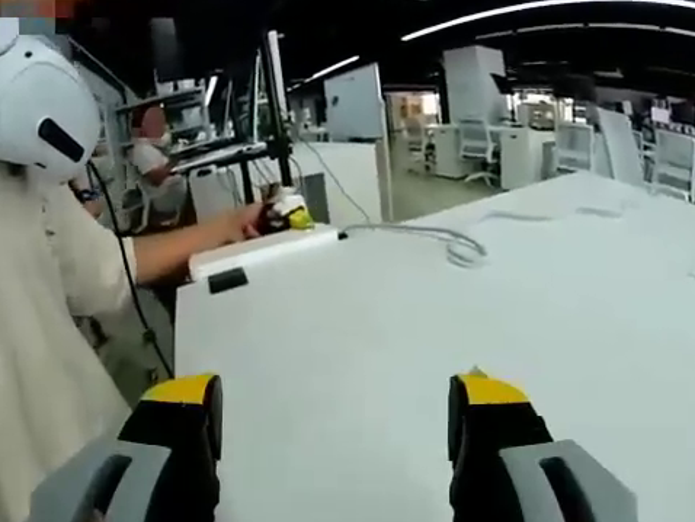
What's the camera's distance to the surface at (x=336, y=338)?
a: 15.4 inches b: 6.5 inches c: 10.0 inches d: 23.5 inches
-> c
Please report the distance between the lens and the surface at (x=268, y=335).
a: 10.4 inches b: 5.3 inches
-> a
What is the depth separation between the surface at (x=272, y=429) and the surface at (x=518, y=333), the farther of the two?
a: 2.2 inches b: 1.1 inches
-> a
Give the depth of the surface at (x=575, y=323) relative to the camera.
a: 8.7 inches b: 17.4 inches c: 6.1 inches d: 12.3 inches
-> a
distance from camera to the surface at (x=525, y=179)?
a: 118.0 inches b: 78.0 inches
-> a
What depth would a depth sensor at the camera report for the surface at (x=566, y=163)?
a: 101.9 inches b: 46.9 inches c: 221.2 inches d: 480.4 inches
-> a
